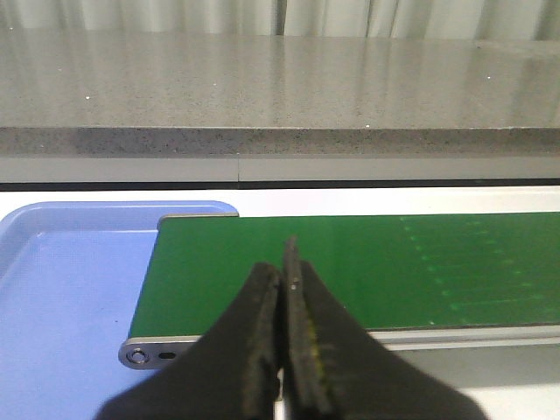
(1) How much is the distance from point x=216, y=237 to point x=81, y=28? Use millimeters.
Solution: 875
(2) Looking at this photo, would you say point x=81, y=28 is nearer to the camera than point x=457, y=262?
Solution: no
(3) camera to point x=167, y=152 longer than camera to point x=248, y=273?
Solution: yes
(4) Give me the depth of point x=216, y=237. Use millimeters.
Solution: 401
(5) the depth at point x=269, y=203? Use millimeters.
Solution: 580
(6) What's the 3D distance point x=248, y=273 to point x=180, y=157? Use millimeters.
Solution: 267
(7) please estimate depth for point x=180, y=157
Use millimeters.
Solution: 577
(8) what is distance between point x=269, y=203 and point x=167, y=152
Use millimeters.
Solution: 151
